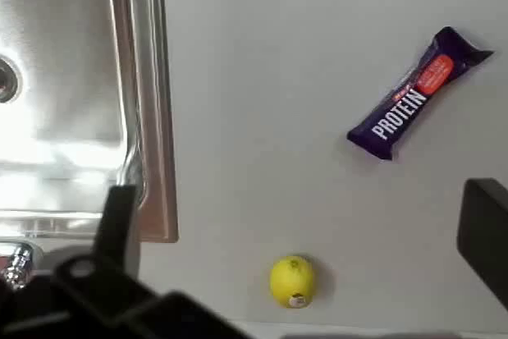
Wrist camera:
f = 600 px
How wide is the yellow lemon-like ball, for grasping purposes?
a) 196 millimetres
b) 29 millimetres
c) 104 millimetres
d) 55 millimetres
d) 55 millimetres

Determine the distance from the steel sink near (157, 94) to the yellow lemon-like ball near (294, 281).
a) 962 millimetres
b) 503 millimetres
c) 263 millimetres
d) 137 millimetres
c) 263 millimetres

